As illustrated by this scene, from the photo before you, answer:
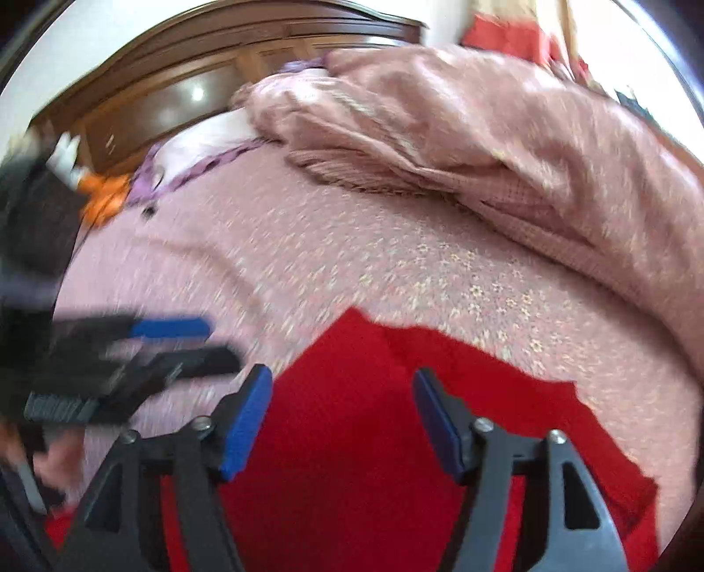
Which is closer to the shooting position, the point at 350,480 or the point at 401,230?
the point at 350,480

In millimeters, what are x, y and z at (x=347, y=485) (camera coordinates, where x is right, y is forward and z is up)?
(4, 120, -98)

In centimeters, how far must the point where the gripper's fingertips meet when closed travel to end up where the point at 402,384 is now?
4.7

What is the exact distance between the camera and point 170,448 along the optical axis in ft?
0.202

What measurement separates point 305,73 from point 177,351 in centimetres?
108.5

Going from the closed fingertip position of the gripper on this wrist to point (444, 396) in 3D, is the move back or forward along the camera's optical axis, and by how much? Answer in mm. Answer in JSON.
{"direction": "back", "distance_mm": 40}

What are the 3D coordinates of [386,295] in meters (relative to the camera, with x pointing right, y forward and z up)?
(0.038, 0.220, 0.004)

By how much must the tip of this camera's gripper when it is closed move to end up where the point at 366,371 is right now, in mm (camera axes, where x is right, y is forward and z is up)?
(16, 36, -8)

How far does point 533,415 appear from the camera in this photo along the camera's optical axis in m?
0.124

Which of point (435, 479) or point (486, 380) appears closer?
point (435, 479)

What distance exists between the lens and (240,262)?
26.0cm

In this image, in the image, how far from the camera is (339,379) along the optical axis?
0.164 m

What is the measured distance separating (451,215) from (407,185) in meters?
0.073

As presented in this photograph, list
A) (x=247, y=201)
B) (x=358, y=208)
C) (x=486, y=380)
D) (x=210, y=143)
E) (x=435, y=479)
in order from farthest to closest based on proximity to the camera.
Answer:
(x=210, y=143), (x=247, y=201), (x=358, y=208), (x=486, y=380), (x=435, y=479)

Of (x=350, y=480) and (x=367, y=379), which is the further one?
(x=367, y=379)

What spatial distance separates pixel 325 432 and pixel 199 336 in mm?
111

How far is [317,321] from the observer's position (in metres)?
0.211

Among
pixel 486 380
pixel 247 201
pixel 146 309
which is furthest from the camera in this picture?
pixel 247 201

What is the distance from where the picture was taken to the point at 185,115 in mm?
698

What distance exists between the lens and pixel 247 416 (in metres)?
0.086

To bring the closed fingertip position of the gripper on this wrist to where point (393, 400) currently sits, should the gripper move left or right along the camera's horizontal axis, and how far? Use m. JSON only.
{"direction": "right", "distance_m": 0.030}

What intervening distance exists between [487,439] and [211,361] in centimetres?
11.8

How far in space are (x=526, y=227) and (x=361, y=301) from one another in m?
0.182

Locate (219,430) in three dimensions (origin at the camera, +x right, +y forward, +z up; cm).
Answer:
(-3.8, 7.2, -4.0)

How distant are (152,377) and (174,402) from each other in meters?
0.105

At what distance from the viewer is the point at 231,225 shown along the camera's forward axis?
1.074ft

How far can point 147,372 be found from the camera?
8.7 cm
